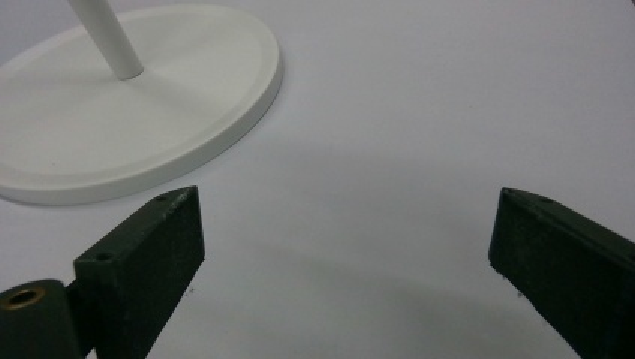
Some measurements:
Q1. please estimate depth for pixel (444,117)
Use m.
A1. 0.180

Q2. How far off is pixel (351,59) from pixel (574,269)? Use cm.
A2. 19.0

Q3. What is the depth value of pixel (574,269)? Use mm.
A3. 67

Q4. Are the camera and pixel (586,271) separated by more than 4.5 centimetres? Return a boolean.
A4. True

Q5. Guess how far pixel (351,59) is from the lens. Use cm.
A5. 22.5

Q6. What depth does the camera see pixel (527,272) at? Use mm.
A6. 79

